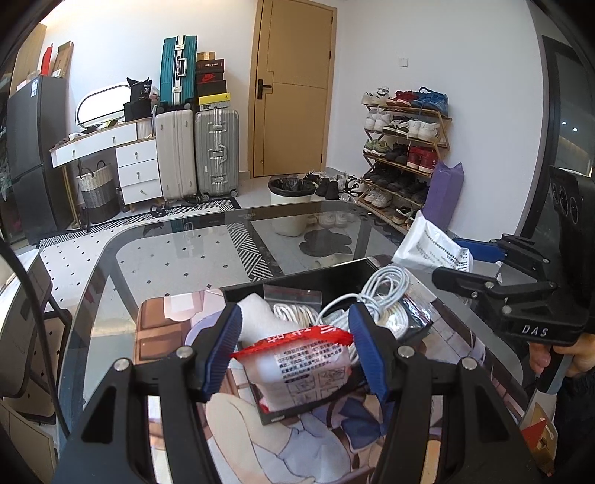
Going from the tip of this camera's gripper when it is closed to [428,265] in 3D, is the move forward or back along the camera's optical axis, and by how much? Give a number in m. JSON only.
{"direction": "forward", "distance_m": 0.030}

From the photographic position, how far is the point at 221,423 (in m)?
0.159

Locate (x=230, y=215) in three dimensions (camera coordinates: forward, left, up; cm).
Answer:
(55.5, 16.4, 8.0)

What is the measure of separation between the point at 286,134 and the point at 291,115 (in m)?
0.226

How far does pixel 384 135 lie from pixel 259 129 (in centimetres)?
123.7

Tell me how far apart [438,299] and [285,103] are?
2368mm

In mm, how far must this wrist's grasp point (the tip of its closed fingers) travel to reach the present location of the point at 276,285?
107

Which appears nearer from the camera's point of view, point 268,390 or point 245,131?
point 268,390

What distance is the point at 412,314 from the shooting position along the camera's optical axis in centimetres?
20.4

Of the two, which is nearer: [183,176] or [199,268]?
[199,268]

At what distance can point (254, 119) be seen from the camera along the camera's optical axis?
6.603 ft

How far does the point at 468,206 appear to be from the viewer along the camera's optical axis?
1.219m

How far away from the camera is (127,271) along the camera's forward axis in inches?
13.28

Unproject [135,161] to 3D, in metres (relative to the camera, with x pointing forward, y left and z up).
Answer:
(1.349, 1.233, 0.659)

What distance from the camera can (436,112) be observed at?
1.030 meters

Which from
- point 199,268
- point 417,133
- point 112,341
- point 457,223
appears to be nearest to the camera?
point 112,341

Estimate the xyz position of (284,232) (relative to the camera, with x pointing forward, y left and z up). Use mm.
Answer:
(507, 25, 33)

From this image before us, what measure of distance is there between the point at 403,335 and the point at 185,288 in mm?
308

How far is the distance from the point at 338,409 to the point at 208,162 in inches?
71.11

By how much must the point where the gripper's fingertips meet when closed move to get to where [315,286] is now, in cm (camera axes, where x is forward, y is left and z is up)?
(12.9, -2.3, -1.0)

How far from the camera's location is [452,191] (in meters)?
1.178

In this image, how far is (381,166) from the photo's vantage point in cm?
176.4

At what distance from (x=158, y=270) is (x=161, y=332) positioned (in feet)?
0.499

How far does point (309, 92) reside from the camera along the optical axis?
6.783 feet

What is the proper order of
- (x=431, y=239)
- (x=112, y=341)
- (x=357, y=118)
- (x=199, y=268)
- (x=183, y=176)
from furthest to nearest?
(x=357, y=118)
(x=183, y=176)
(x=199, y=268)
(x=112, y=341)
(x=431, y=239)

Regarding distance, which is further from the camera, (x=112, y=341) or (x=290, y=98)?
(x=290, y=98)

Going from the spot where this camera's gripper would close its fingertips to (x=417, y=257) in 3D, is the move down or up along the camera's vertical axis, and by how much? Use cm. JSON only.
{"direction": "up", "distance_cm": 2.6}
